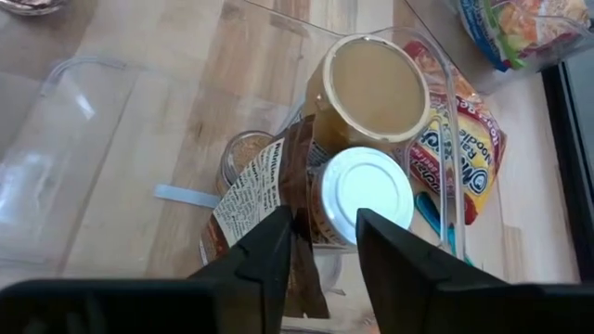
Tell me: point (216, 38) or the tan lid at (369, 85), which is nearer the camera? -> tan lid at (369, 85)
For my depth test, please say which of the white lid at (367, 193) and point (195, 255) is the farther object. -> point (195, 255)
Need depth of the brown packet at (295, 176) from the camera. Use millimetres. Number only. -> 116
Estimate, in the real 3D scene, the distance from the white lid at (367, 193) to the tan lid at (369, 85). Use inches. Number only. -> 2.1
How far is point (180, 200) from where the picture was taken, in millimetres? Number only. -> 210
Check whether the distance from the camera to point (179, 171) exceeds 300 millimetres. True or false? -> False
